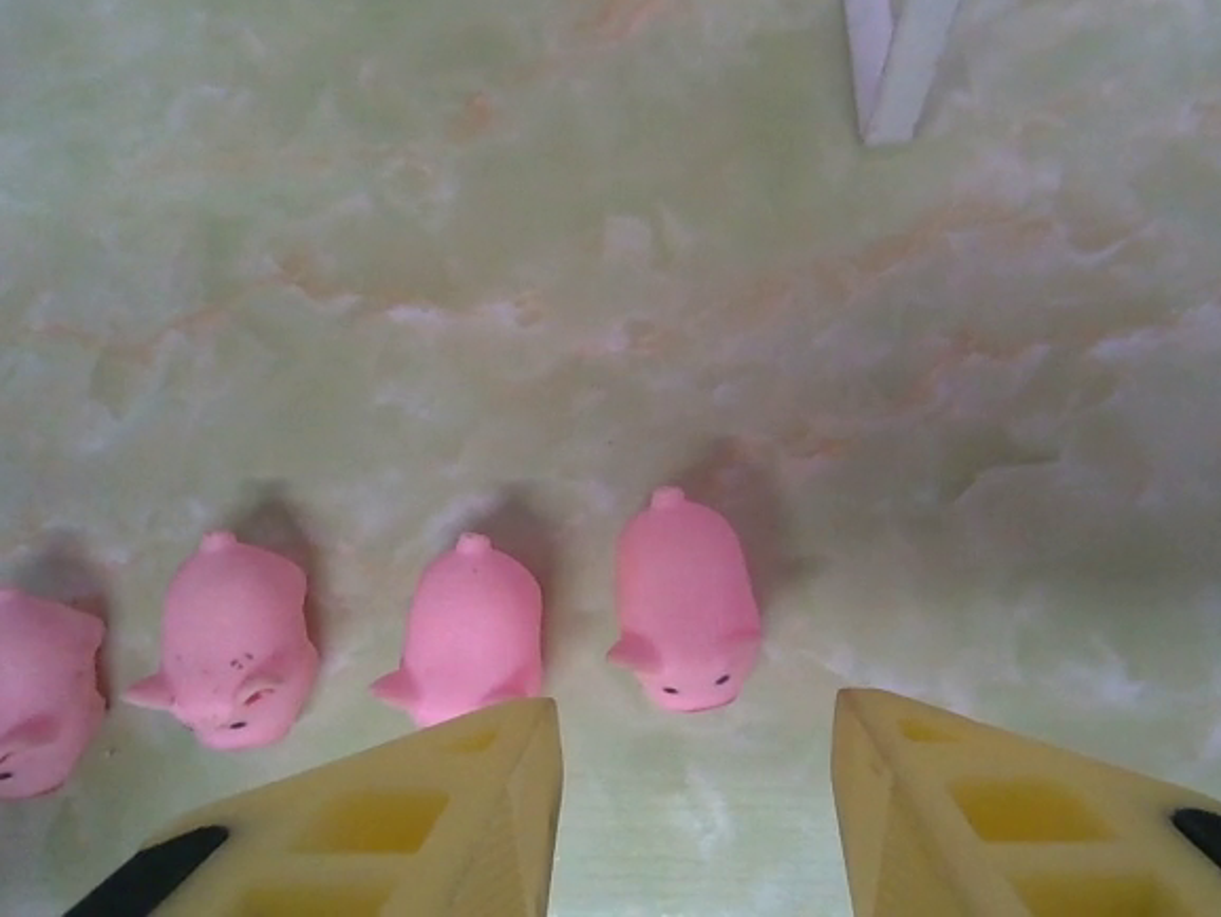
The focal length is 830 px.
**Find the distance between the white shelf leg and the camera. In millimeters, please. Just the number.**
172

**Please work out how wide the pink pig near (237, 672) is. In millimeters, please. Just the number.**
35

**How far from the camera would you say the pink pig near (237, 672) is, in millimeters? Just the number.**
178

